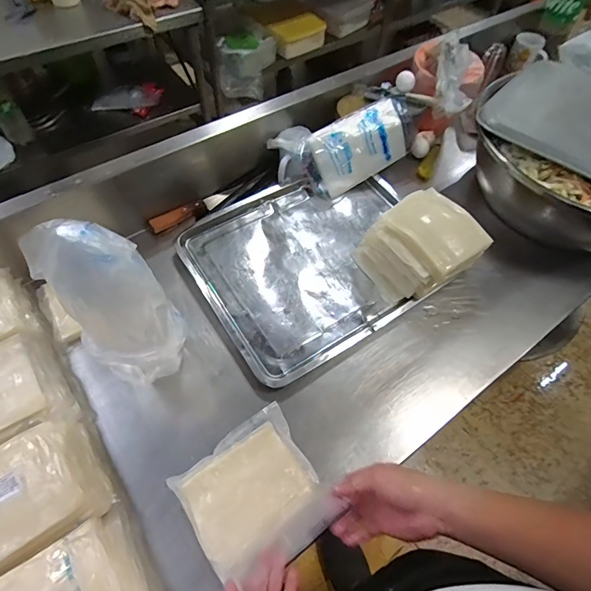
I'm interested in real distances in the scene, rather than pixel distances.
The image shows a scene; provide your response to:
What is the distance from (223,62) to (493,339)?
1658 millimetres

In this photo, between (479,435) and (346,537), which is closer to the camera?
(346,537)

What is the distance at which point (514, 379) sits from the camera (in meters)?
1.63

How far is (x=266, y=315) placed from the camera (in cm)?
71.8

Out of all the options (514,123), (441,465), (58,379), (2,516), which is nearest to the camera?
(2,516)

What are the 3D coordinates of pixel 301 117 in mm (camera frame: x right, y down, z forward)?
(17, -460, 995)

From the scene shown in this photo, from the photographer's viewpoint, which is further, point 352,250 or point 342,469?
point 352,250

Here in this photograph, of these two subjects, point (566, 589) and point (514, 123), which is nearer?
point (566, 589)

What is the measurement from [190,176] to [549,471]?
1.61 metres

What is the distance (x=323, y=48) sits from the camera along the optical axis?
2.08 metres

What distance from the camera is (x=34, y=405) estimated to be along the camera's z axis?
563 millimetres

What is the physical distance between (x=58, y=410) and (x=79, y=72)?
189.1 centimetres

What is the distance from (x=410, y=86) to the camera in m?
0.92

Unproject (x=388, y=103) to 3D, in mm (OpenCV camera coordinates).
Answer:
(209, -432, 864)

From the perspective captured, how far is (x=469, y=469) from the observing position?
4.748 feet

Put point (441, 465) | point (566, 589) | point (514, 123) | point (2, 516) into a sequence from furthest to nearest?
point (441, 465), point (514, 123), point (2, 516), point (566, 589)

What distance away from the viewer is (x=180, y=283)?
0.76 meters

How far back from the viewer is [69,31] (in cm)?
149.8

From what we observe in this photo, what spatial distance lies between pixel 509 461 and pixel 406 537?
1251mm

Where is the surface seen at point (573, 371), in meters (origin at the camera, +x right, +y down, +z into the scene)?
(1.221, 0.334, 1.685)

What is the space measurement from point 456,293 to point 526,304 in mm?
148

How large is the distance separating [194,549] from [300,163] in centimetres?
73.0

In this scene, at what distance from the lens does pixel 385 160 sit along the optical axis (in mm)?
920
